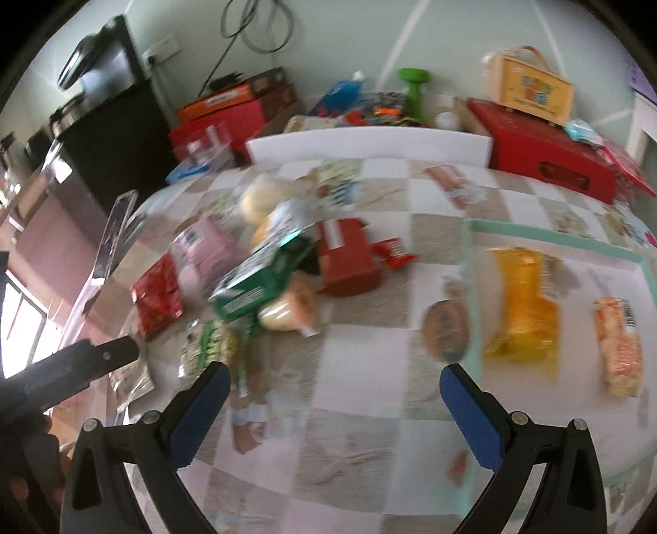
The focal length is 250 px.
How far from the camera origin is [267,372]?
0.179 m

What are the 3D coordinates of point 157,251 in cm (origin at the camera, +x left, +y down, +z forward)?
(24.5, -5.4, 28.9)

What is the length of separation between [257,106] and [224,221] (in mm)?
324

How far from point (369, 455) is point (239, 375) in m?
0.106

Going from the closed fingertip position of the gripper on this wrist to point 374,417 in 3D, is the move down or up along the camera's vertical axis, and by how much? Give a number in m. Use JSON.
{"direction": "down", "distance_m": 0.047}

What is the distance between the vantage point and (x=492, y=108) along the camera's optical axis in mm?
365

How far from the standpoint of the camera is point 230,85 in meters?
0.408

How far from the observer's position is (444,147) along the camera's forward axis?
1.033 feet

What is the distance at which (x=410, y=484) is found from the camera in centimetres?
11.8

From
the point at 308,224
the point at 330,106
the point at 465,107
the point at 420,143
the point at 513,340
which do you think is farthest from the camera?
the point at 330,106

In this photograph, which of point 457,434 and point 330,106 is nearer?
point 457,434

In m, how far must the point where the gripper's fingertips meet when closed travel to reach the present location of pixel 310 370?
0.054

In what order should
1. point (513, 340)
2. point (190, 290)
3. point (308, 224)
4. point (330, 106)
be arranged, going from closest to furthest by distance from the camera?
point (513, 340) < point (308, 224) < point (190, 290) < point (330, 106)

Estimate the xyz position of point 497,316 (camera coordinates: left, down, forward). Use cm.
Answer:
(-13.0, 2.1, 16.9)

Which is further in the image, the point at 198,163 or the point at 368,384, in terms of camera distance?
the point at 198,163

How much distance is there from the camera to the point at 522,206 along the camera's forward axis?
23.5cm

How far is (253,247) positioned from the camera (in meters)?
0.227

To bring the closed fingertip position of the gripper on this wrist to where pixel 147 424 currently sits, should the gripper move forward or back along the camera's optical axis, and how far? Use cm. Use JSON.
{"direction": "back", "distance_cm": 7.3}

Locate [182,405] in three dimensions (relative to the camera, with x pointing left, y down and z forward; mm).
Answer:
(52, 40, 69)

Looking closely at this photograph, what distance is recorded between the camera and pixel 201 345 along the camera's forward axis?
0.570 feet

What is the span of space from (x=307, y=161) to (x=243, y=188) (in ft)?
0.348

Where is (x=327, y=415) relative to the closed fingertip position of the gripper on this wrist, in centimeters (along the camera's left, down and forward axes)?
(0.5, 4.8, 2.6)

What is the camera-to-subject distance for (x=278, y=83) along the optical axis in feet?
1.546

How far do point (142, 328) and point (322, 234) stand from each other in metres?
0.202

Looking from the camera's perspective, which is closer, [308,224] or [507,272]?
[507,272]

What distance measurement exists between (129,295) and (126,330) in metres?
0.071

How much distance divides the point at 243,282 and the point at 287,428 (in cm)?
10.5
